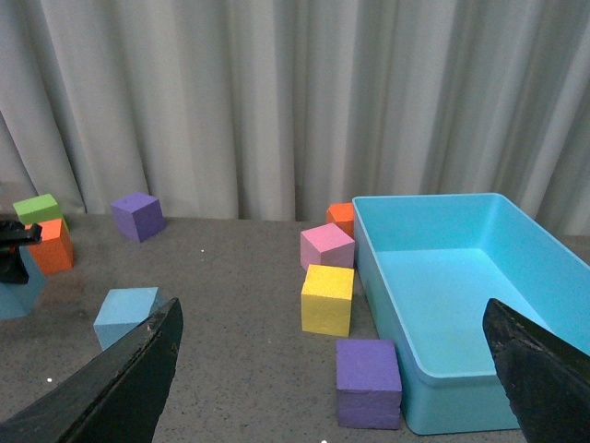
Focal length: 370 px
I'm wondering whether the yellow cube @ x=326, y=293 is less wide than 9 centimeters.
Yep
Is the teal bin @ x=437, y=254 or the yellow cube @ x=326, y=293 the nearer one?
The yellow cube
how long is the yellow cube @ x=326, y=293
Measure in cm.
8.4 centimeters
